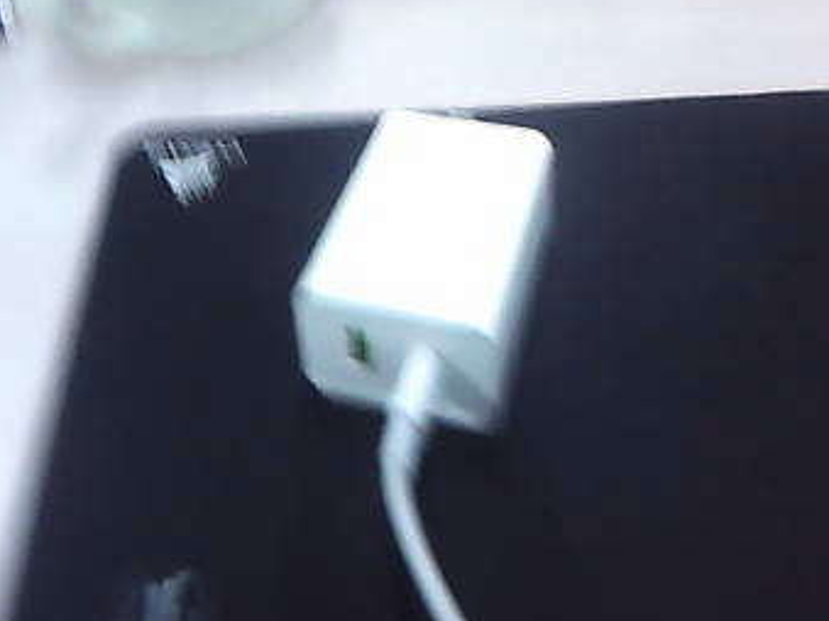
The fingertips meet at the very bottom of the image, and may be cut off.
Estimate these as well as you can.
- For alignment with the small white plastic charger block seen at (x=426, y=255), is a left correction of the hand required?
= No
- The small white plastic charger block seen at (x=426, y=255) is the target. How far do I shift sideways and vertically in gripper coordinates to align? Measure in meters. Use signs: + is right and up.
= (0.042, -0.063)
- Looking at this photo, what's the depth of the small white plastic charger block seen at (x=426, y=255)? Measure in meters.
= 0.243
